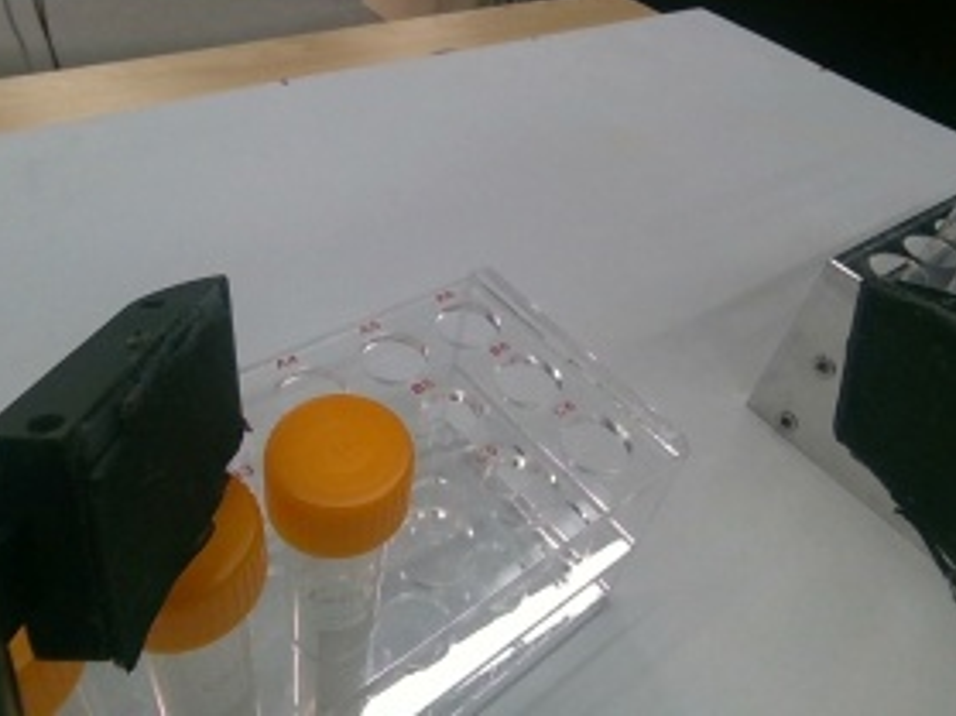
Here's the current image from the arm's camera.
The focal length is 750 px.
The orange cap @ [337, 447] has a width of 19mm.
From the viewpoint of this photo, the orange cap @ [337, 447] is 103mm away.
